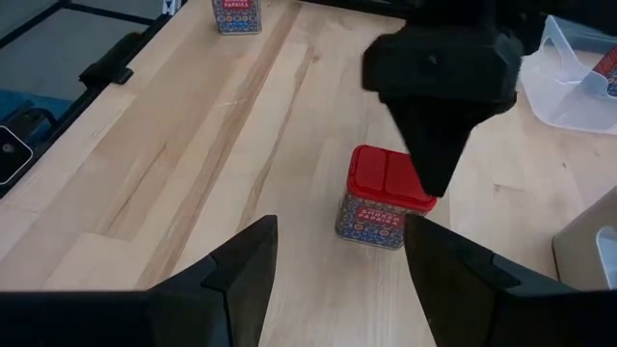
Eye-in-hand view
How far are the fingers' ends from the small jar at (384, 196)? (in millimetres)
Estimated at 120 millimetres.
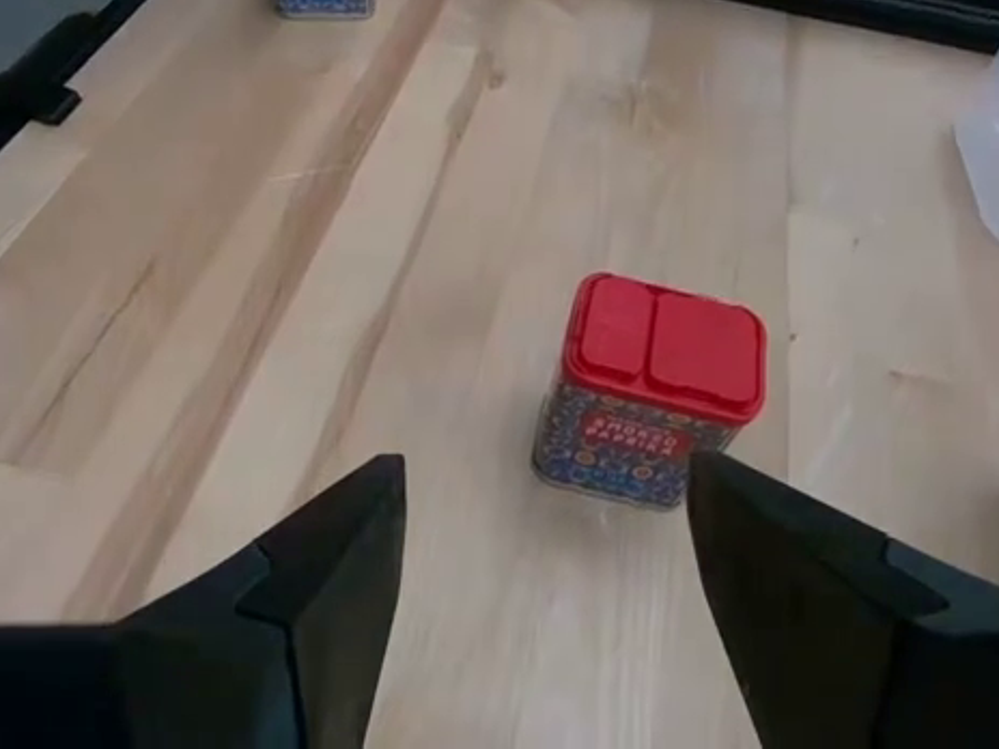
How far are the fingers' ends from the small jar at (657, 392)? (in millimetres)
Estimated at 122 millimetres.
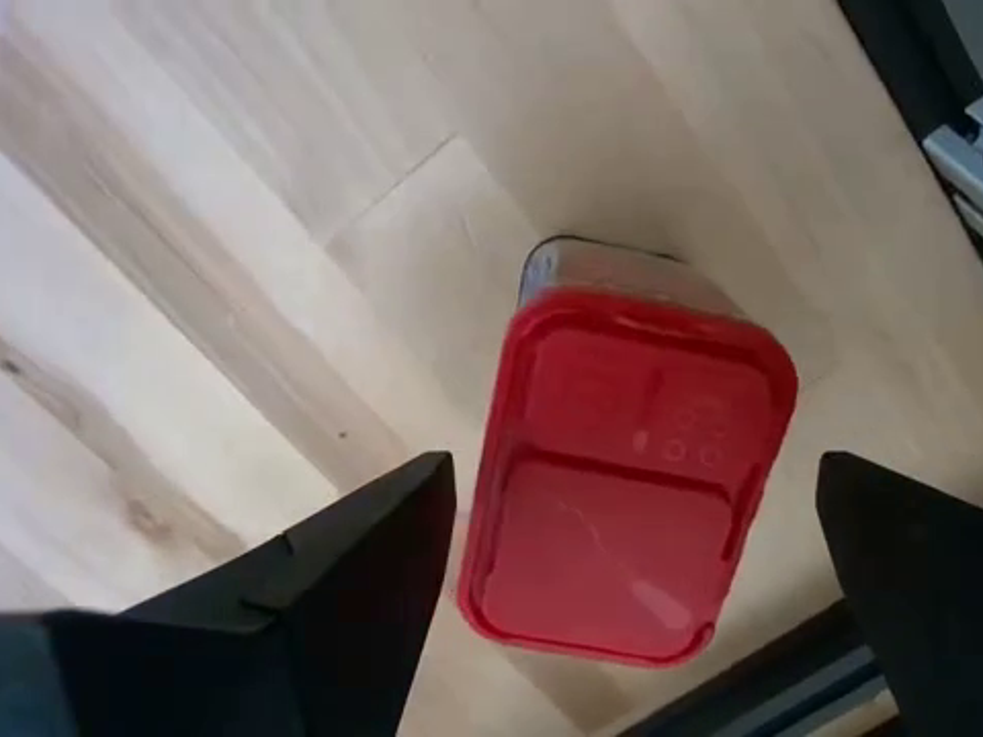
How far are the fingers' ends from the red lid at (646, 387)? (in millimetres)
Estimated at 19 millimetres.
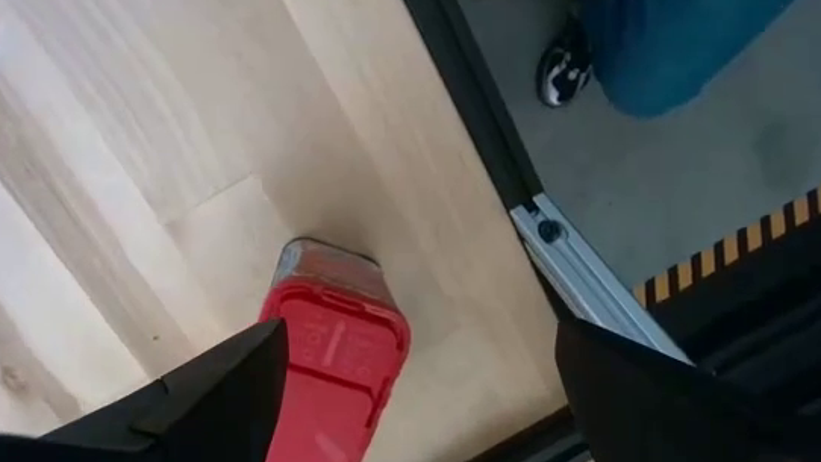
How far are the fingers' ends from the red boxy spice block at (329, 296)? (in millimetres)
Estimated at 47 millimetres.
